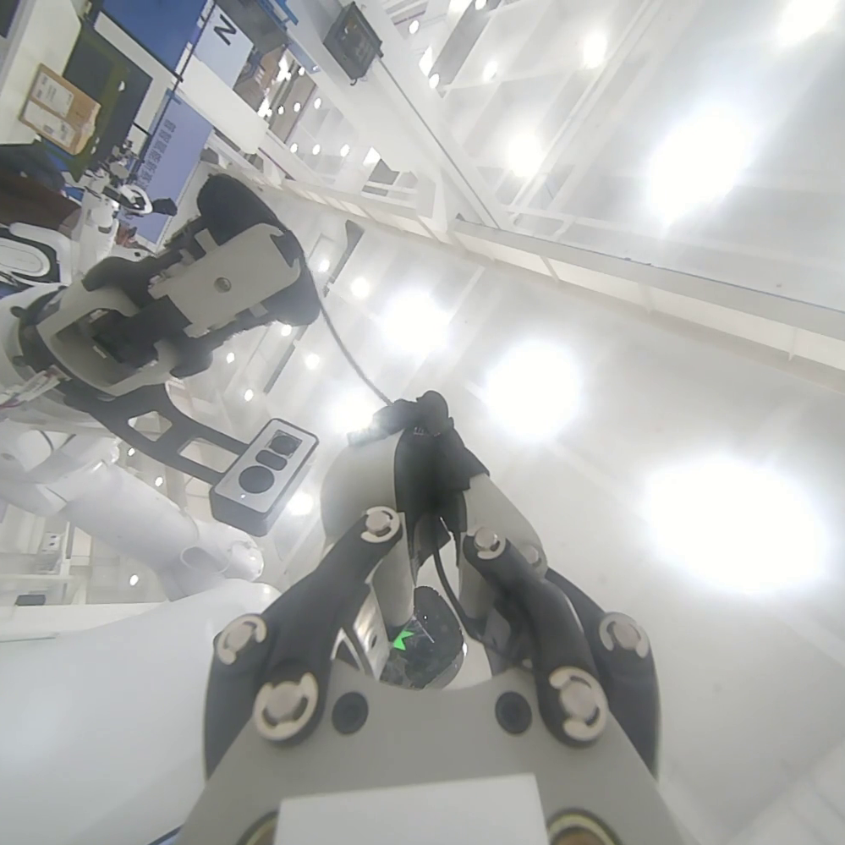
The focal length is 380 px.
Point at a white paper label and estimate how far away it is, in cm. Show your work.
Pixel: (474, 836)
Opposite edges: (276, 834), (545, 834)
Apparent size = 545 - 276 = 269 px
True size ≈ 3.5 cm
Distance = focal length · true size / apparent size = 380 · 3.5 / 269 = 4.9 cm
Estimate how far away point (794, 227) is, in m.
2.18
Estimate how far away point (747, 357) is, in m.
2.23
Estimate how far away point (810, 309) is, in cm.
170.4
